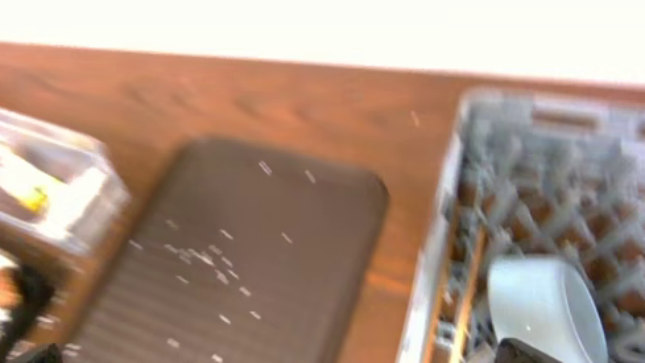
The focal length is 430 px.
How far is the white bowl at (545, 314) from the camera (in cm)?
32.4
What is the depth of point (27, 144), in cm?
63.6
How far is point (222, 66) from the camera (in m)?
0.692
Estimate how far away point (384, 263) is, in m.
0.484
